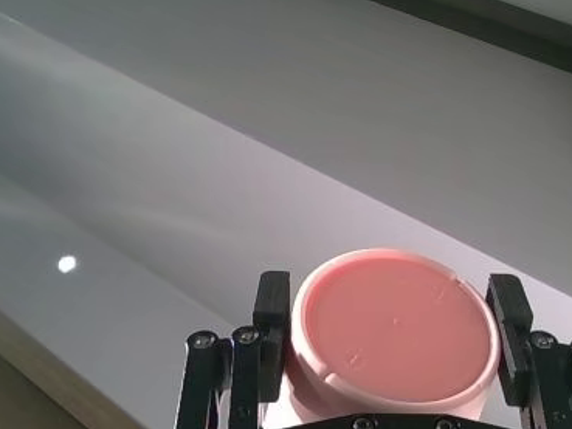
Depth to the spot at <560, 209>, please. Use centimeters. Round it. 64 centimeters
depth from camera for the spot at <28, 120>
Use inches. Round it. 45 inches
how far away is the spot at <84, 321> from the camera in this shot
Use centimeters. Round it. 120 centimeters
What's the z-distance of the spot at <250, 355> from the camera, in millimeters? 149 millimeters
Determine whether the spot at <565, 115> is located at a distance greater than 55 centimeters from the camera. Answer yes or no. yes
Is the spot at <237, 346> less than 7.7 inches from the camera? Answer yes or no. yes
